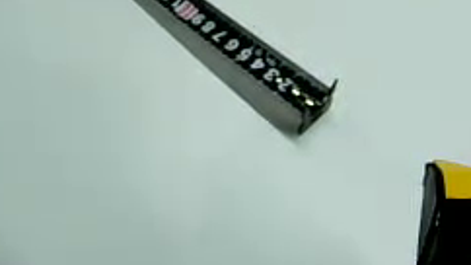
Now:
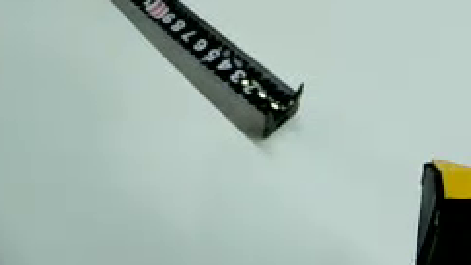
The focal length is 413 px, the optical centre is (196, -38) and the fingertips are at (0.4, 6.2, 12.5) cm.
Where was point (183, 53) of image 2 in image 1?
[216, 53]
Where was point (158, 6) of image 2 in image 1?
[187, 8]
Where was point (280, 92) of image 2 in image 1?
[314, 89]
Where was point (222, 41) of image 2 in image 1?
[254, 41]
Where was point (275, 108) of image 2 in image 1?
[310, 104]
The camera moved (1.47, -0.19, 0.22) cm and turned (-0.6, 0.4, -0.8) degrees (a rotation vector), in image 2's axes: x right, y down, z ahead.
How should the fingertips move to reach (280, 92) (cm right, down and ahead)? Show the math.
Same point in image 1: (314, 89)
Lens distortion: too large to triangulate
Estimated depth ≈ 18.8 cm
Right of the camera ≈ 4.0 cm
Down from the camera ≈ 6.2 cm
From the fingertips = (right, down, depth) - fingertips = (4.0, 6.2, 18.8) - (0.4, 6.2, 12.5) = (3.6, 0.0, 6.3) cm
Would closing now pinch that exact spot? no
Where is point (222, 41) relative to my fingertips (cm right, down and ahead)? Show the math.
Same point in image 1: (254, 41)
Lens distortion: small
Without the rotation = (254, 41) rotated by (0.6, -0.4, 0.8) degrees = (250, 37)
Shift in x = 250 - 222 = 28 px
Pixels from centre = 250 - 196 = 54 px
Depth = (focal length · move right - pixels from centre · move ahead) / shift = (413 · 1.47 - 54 · 0.22) / 28 = (607.11 - 11.88) / 28 = 595.23 / 28 = 21.3 cm
Right of the camera = (x - centre x) · depth / focal length = (222 - 196) · 21.3 / 413 = 1.3 cm
Down from the camera = (y - centre y) · depth / focal length = (41 - (-38)) · 21.3 / 413 = 4.1 cm
From the fingertips = (right, down, depth) - fingertips = (1.3, 4.1, 21.3) - (0.4, 6.2, 12.5) = (0.9, -2.1, 8.8) cm
Would closing now pinch that exact spot? no
